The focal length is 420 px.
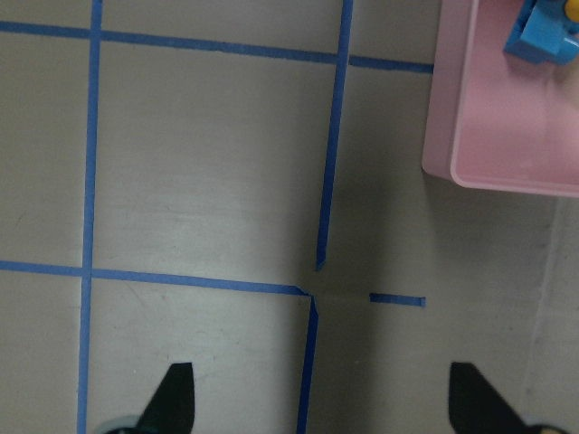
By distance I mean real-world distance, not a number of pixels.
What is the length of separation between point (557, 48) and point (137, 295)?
1.652 feet

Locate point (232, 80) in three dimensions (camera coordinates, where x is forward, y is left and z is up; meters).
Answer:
(0.438, 0.061, 0.145)

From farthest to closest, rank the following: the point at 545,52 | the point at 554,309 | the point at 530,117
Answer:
1. the point at 554,309
2. the point at 530,117
3. the point at 545,52

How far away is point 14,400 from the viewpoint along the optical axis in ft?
1.573

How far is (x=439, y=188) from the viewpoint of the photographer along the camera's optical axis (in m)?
0.454

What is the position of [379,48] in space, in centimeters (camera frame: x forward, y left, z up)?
(43.5, -9.1, 17.7)

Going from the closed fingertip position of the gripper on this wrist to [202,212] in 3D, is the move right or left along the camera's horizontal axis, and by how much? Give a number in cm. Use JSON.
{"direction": "left", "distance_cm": 11.0}

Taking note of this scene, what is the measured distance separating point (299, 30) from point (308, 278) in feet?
0.864

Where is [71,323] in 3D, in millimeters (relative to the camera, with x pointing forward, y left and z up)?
(469, 247, -117)

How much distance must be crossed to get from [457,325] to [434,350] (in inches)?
1.52

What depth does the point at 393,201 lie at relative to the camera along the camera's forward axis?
0.455 meters

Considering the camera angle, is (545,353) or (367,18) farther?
(545,353)

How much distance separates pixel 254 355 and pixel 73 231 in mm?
242

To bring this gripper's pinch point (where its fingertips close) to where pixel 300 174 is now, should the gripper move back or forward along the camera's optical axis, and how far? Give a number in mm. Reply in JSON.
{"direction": "forward", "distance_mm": 291}

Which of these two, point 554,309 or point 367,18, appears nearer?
point 367,18

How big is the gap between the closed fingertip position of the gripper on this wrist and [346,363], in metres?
0.338

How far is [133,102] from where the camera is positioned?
440mm

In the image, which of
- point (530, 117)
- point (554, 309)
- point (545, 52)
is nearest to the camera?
point (545, 52)

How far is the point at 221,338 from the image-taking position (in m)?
0.473

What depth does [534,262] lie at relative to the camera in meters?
0.465

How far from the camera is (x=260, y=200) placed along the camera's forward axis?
45.4 centimetres

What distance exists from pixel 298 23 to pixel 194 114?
0.469ft

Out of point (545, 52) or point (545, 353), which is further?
point (545, 353)

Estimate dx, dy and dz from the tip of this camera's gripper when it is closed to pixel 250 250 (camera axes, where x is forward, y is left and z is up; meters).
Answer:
(0.300, 0.058, 0.023)

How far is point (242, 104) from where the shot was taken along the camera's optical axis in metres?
0.441

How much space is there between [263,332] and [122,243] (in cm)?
18.4

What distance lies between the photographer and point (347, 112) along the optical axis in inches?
17.45
